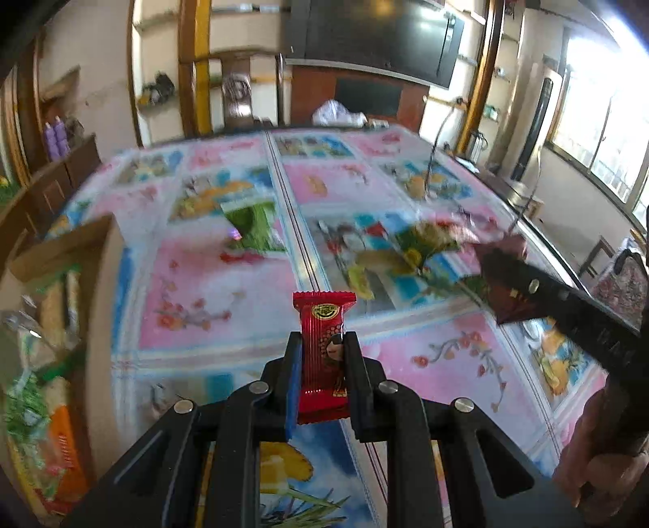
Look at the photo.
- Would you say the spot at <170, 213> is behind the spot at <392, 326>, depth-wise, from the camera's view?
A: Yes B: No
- A
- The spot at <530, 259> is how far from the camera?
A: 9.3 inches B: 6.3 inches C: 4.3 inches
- A
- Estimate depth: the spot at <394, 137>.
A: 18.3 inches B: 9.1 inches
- A
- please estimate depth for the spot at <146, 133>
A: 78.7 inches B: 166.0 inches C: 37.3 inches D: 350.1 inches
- C
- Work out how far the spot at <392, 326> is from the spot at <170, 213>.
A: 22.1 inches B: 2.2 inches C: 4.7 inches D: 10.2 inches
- D
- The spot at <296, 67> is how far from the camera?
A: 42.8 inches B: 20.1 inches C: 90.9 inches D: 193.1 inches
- A
